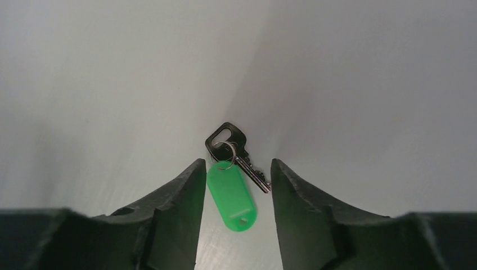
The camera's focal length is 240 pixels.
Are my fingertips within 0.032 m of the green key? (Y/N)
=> Y
